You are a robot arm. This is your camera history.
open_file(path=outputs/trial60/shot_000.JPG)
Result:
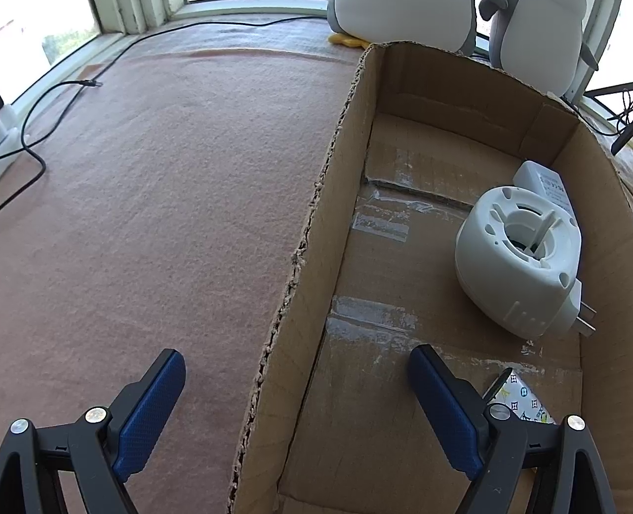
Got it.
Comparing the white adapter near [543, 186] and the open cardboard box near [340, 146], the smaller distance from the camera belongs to the open cardboard box.
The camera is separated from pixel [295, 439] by 0.10 metres.
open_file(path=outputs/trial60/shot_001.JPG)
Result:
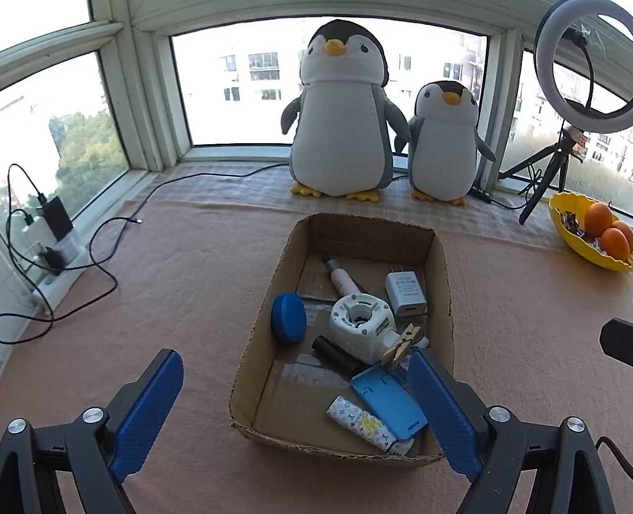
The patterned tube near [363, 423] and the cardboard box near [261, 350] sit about 0.11 metres from each other.
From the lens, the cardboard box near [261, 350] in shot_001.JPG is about 0.27 metres away.
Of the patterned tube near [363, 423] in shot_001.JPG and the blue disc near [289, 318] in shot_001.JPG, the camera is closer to the patterned tube.
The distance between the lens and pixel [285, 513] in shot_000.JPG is 0.09 metres.
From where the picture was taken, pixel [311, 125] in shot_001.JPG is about 0.46 metres away.
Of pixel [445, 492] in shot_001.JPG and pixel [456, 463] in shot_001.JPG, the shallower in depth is pixel [456, 463] in shot_001.JPG.
